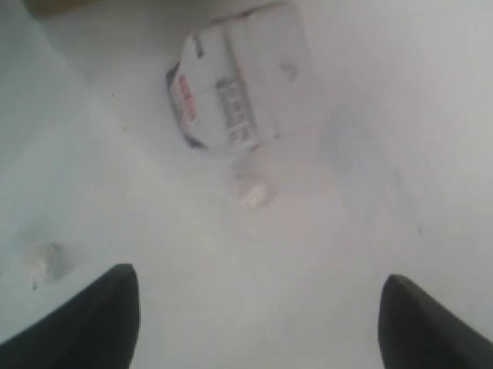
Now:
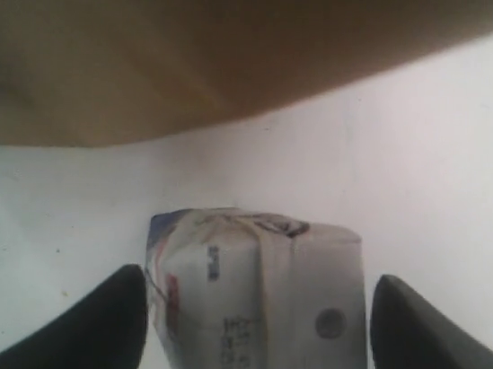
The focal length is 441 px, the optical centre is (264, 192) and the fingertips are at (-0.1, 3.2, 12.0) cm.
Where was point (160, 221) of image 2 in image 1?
[176, 69]
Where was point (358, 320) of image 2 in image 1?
[307, 64]
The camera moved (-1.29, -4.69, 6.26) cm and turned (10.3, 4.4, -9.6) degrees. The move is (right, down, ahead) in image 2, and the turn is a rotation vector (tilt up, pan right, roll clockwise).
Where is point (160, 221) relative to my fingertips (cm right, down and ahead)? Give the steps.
Match in image 1: (176, 69)
Lens distortion: small
Without the rotation = (176, 69) rotated by (-10.3, -4.4, 9.6) degrees = (159, 134)
Disparity in y = 134 - 221 = -87 px
Pixels from centre = 134 - 192 = -58 px
Depth = (focal length * move down - pixels from centre * move ahead) / disparity = (441 * (-4.69) - (-58) * 6.26) / (-87) = (-2068.29 - (-363.08)) / (-87) = -1705.21 / (-87) = 19.6 cm
Right of the camera = (x - centre x) * depth / focal length = (160 - 264) * 19.6 / 441 = -4.6 cm
Down from the camera = (y - centre y) * depth / focal length = (221 - 192) * 19.6 / 441 = 1.3 cm
Offset = (right, down, depth) - fingertips = (-4.6, 1.3, 19.6) - (-0.1, 3.2, 12.0) = (-4.5, -1.9, 7.6) cm
Is that point where the fingertips would close? no
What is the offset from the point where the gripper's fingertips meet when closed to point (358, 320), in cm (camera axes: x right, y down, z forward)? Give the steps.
Match in image 1: (307, 64)
Lens distortion: small
Without the rotation = (307, 64) rotated by (-10.3, -4.4, 9.6) degrees = (286, 152)
Disparity in y = 152 - 320 = -168 px
Pixels from centre = 152 - 192 = -40 px
Depth = (focal length * move down - pixels from centre * move ahead) / disparity = (441 * (-4.69) - (-40) * 6.26) / (-168) = (-2068.29 - (-250.4)) / (-168) = -1817.89 / (-168) = 10.8 cm
Right of the camera = (x - centre x) * depth / focal length = (358 - 264) * 10.8 / 441 = 2.3 cm
Down from the camera = (y - centre y) * depth / focal length = (320 - 192) * 10.8 / 441 = 3.1 cm
Offset = (right, down, depth) - fingertips = (2.3, 3.1, 10.8) - (-0.1, 3.2, 12.0) = (2.4, -0.1, -1.2) cm
Is that point where the fingertips would close? maybe
